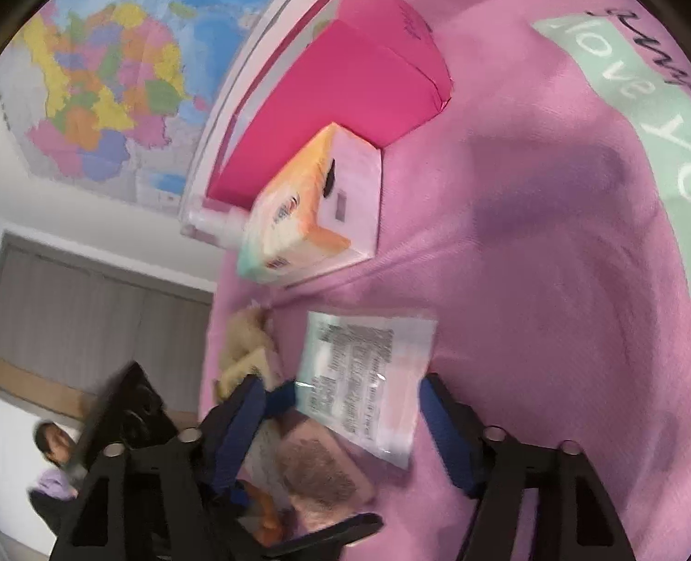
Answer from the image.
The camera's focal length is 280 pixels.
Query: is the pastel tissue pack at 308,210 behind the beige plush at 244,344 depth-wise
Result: no
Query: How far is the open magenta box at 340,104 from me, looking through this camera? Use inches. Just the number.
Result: 6.2
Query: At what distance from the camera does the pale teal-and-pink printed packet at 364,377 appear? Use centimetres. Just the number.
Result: 14.6
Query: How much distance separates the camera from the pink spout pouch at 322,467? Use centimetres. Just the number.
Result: 13.8
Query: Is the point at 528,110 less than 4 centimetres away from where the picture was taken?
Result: no
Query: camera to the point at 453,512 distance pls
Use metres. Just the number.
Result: 0.081
